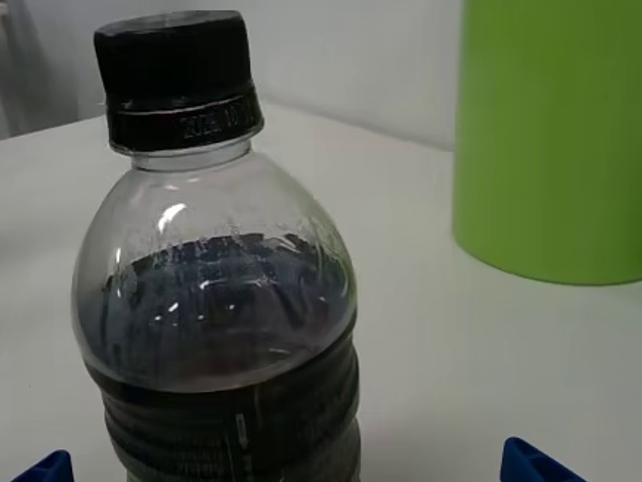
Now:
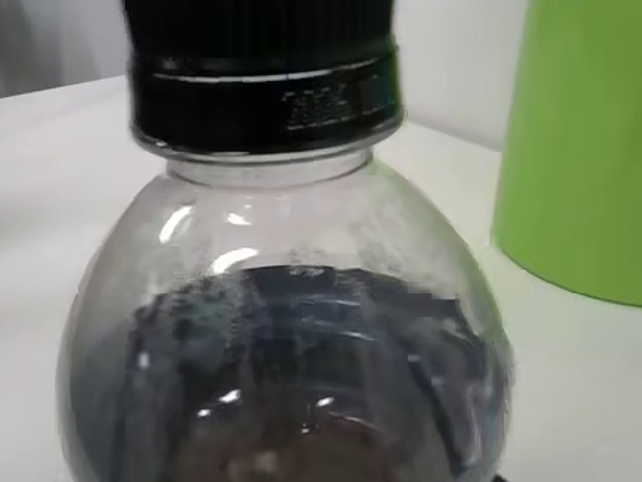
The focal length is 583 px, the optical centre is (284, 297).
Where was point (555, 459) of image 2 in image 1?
[482, 405]
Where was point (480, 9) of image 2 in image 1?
[443, 32]
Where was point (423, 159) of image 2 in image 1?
[399, 169]
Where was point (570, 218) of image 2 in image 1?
[508, 209]
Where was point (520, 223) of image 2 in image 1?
[470, 217]
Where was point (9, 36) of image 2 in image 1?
[29, 77]
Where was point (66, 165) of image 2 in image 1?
[81, 190]
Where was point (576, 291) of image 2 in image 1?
[520, 273]
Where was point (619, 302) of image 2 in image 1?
[556, 281]
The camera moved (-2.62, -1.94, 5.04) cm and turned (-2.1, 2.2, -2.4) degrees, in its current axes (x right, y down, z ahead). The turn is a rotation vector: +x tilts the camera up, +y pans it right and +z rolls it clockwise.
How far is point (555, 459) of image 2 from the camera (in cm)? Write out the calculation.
Match in image 1: (482, 405)
Lens distortion: small
With the camera's turn undone = (482, 405) rotated by (2.1, -2.2, 2.4) degrees = (452, 389)
Disparity in x = 452 - 555 = -103 px
Pixels from centre = 452 - 284 = 168 px
Depth = (focal length * move right - pixels from centre * move ahead) / disparity = (583 * (-2.62) - 168 * 5.04) / (-103) = (-1527.46 - 846.72) / (-103) = -2374.18 / (-103) = 23.1 cm
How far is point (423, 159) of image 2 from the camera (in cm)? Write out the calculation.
Match in image 1: (399, 169)
Lens distortion: small
With the camera's turn undone = (399, 169) rotated by (2.1, -2.2, 2.4) degrees = (382, 152)
Disparity in x = 382 - 423 = -41 px
Pixels from centre = 382 - 284 = 98 px
Depth = (focal length * move right - pixels from centre * move ahead) / disparity = (583 * (-2.62) - 98 * 5.04) / (-41) = (-1527.46 - 493.92) / (-41) = -2021.38 / (-41) = 49.3 cm
